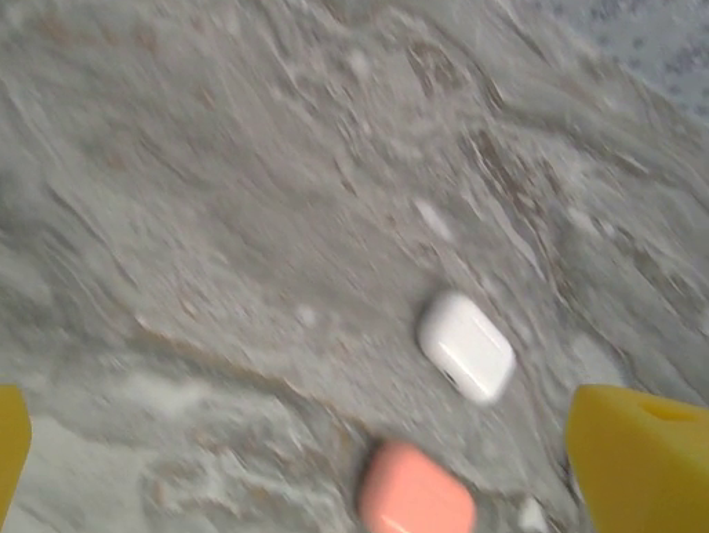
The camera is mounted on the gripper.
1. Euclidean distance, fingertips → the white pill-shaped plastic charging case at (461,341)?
Around 226mm
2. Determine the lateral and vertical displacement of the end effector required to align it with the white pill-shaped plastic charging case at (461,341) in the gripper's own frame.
91mm right; 119mm down
